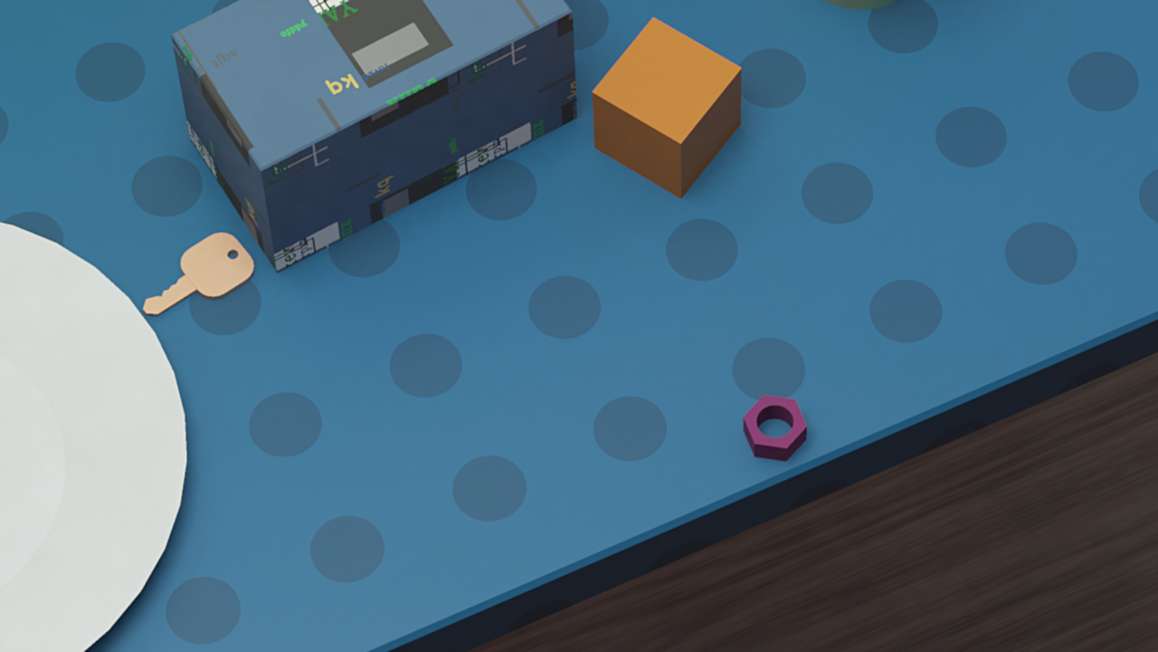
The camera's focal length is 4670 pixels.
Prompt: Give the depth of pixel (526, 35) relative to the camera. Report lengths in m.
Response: 1.61

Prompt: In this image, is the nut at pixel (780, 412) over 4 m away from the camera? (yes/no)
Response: No

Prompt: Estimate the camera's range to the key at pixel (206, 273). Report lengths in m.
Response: 1.65

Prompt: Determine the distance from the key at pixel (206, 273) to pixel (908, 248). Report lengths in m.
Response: 0.25

